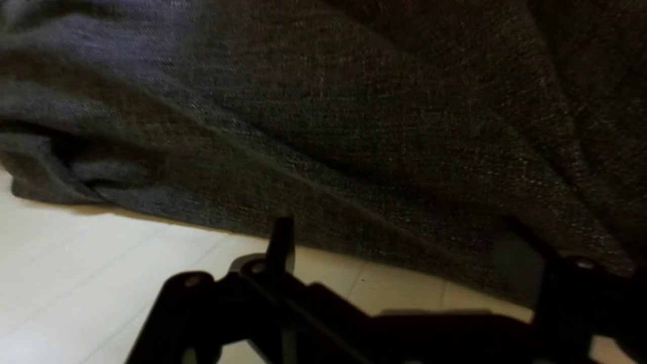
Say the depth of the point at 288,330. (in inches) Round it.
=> 4 inches.
